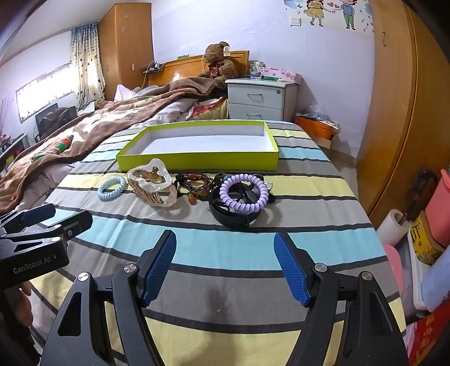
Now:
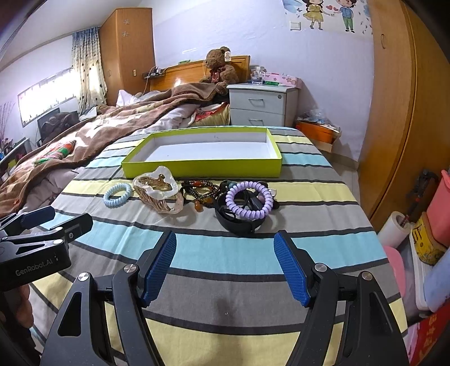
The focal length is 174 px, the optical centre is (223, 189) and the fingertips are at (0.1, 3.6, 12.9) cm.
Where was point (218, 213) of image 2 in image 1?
[212, 206]
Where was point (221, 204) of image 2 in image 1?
[215, 197]
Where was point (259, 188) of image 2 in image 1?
[255, 181]
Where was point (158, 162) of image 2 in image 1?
[152, 154]
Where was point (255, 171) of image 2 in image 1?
[251, 164]
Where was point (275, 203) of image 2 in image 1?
[270, 196]
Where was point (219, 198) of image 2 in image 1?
[213, 191]
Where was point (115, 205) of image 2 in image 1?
[108, 199]
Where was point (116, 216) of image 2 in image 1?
[110, 210]
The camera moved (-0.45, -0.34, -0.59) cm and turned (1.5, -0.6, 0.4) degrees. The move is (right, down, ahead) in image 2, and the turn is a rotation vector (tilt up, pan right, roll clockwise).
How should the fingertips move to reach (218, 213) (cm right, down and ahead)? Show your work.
Match in image 1: (212, 206)
Lens distortion: small
Corrected for the turn = (212, 206) rotated by (-1.5, 0.6, -0.4) degrees = (214, 211)
Parallax in x = 214 − 218 = -4 px, too small to triangulate
Estimated depth ≈ 19.6 cm
Right of the camera = (x − centre x) × depth ÷ focal length = (218 − 223) × 19.6 ÷ 174 = -0.6 cm
Down from the camera = (y − centre y) × depth ÷ focal length = (213 − 189) × 19.6 ÷ 174 = 2.7 cm
From the fingertips = (right, down, depth) − fingertips = (-0.6, 2.7, 19.6) − (0.1, 3.6, 12.9) = (-0.7, -0.9, 6.7) cm
Would the fingertips close on that exact spot? no
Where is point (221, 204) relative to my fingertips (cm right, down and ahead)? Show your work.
Match in image 1: (215, 197)
Lens distortion: small
Corrected for the turn = (215, 197) rotated by (-1.5, 0.6, -0.4) degrees = (217, 202)
Parallax in x = 217 − 221 = -4 px, too small to triangulate
Estimated depth ≈ 21.4 cm
Right of the camera = (x − centre x) × depth ÷ focal length = (221 − 223) × 21.4 ÷ 174 = -0.2 cm
Down from the camera = (y − centre y) × depth ÷ focal length = (204 − 189) × 21.4 ÷ 174 = 1.8 cm
From the fingertips = (right, down, depth) − fingertips = (-0.2, 1.8, 21.4) − (0.1, 3.6, 12.9) = (-0.3, -1.8, 8.5) cm
Would the fingertips close on that exact spot? no
